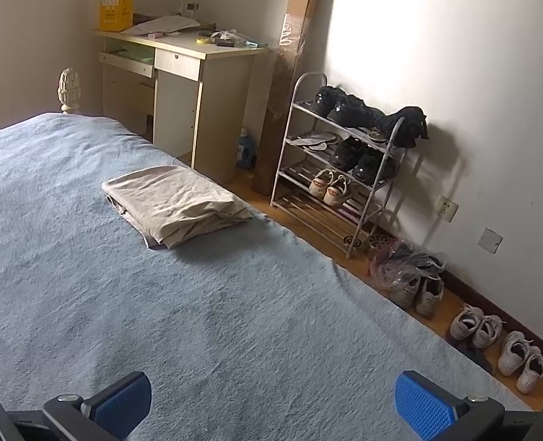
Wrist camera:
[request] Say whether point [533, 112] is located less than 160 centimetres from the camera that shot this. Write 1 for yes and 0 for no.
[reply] 1
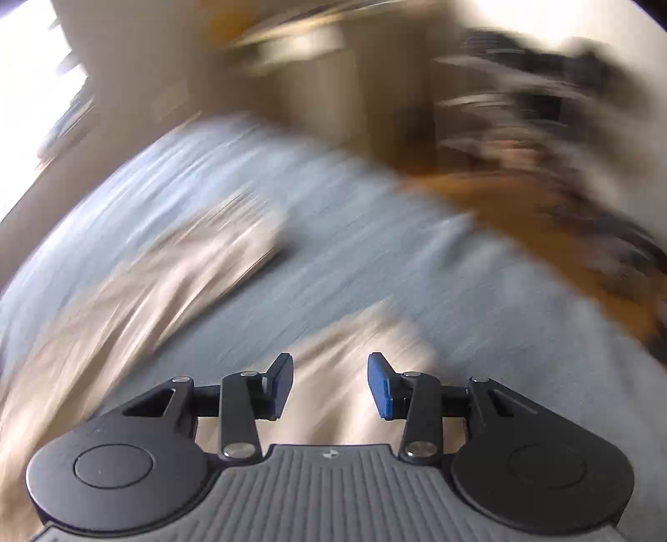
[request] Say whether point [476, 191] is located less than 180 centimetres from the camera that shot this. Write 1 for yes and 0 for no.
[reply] 1
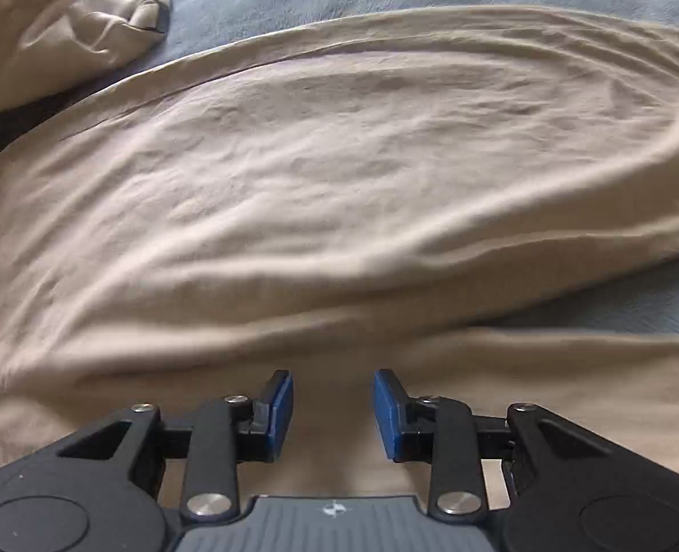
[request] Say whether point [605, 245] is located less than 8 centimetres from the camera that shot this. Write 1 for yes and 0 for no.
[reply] 0
